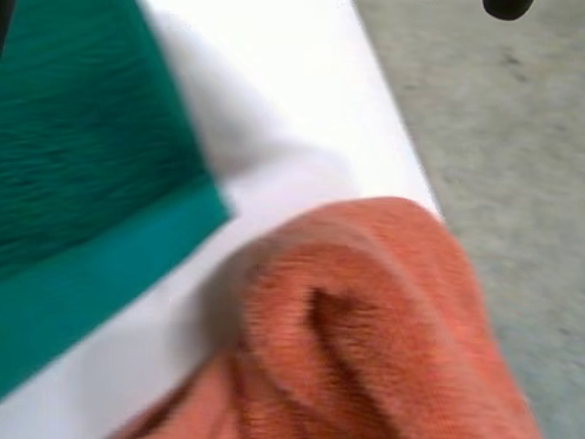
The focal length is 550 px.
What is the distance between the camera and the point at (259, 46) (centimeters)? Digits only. 29.3
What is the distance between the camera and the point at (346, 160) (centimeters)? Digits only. 34.4
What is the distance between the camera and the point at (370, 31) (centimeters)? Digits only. 51.5
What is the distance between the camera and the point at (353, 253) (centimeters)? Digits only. 13.7
